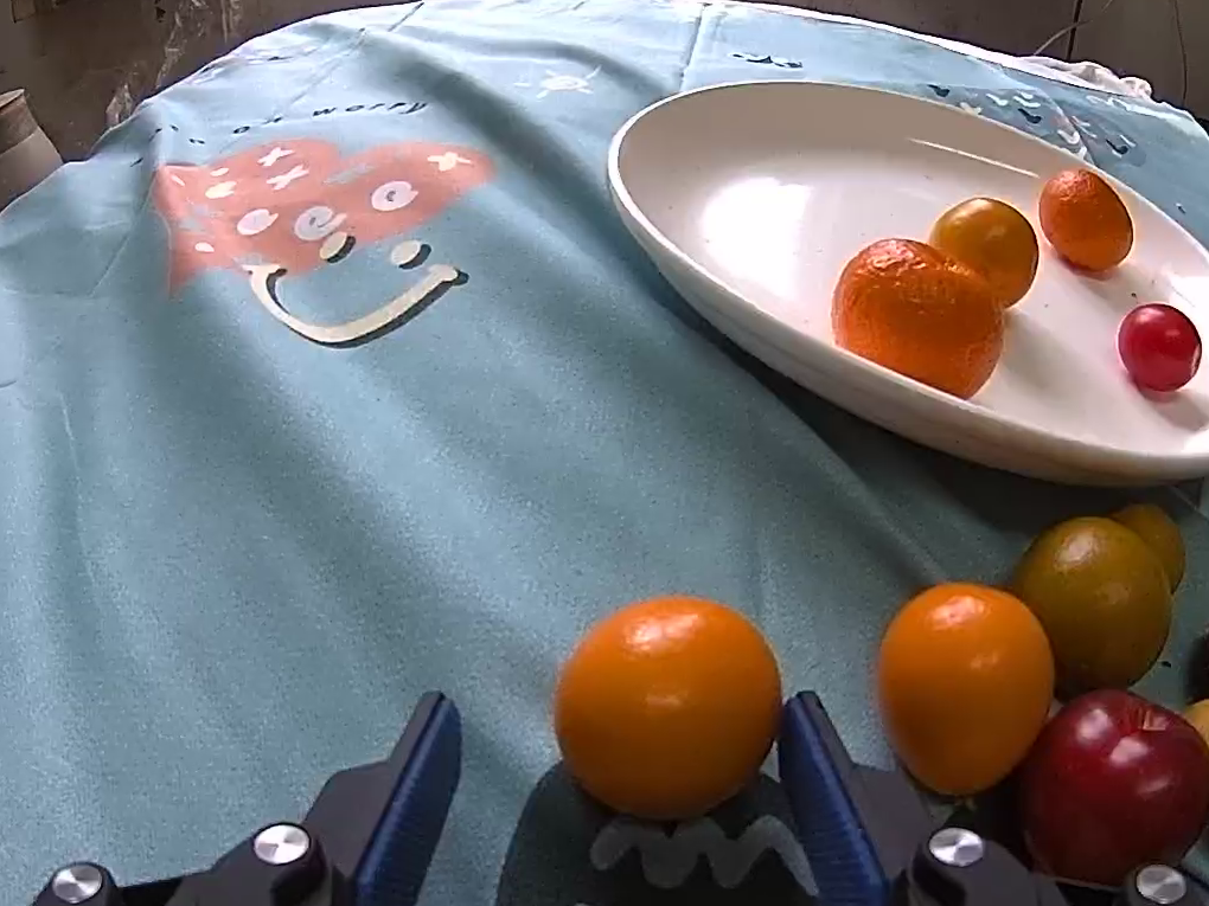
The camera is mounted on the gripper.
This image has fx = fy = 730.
Which side edge, left or right, could the red apple at (1114,788) reach with the shorter sideways trip? -> Right
Comparing closeness to the camera, which of these claims is a mistake: the round orange fruit at (667,705) is nearer or the red cherry tomato at (1159,346) is nearer? -> The red cherry tomato is nearer
To keep the red cherry tomato at (1159,346) in view, which half of the photo should you cover, the left or right? -> Left
Which is horizontally closer to the left edge of the image, the round orange fruit at (667,705) or the red apple at (1114,788)? -> The round orange fruit
Wiping the photo from its left edge toward its right edge, which gets reached sooner, the round orange fruit at (667,705) or the yellow-orange fruit at (984,245)? -> The round orange fruit
